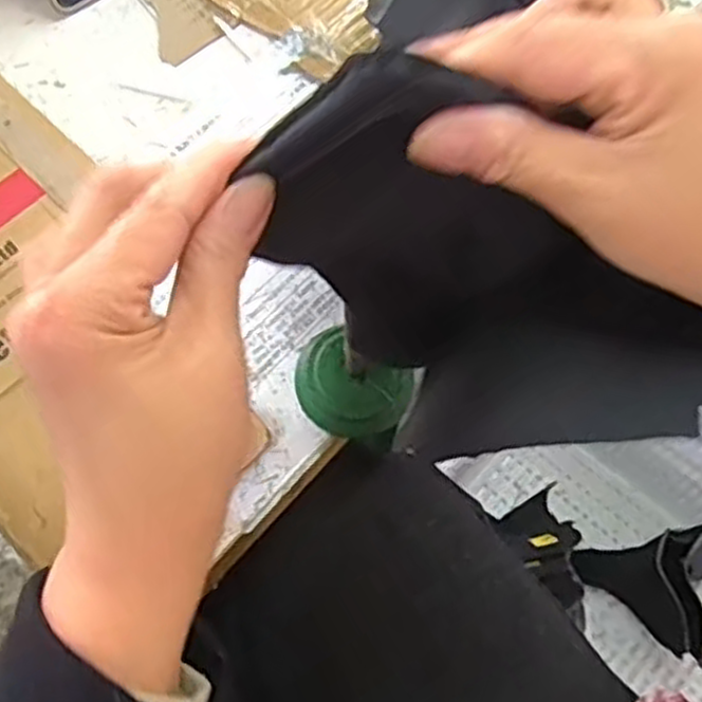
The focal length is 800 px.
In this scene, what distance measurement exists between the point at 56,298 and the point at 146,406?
0.039 meters

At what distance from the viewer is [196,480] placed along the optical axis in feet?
0.766

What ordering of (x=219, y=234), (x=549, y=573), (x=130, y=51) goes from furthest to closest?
1. (x=549, y=573)
2. (x=130, y=51)
3. (x=219, y=234)

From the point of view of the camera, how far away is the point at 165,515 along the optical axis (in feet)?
0.741

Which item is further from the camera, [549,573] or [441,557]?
[549,573]

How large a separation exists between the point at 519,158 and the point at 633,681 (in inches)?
39.33

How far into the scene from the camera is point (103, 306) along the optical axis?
217mm

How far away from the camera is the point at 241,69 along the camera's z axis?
1.716 feet

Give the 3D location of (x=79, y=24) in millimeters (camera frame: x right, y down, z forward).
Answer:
(-194, -232, 539)

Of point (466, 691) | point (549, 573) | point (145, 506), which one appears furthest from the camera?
point (549, 573)

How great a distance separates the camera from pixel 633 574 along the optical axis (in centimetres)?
110.2

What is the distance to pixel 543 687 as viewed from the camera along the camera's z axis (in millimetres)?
436

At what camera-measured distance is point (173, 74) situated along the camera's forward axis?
0.522 meters

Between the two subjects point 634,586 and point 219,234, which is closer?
point 219,234

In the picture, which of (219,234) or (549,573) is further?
(549,573)

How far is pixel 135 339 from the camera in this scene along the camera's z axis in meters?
0.223

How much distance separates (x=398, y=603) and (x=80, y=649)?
9.83 inches

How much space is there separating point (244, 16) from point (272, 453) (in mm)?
311

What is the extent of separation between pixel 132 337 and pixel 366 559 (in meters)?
0.267

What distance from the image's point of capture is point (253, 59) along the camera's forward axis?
52.6cm

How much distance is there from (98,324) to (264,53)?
367 millimetres

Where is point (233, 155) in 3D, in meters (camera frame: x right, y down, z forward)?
(-0.037, -0.060, 0.240)

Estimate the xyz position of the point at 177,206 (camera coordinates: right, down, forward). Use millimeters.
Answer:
(-52, -43, 231)
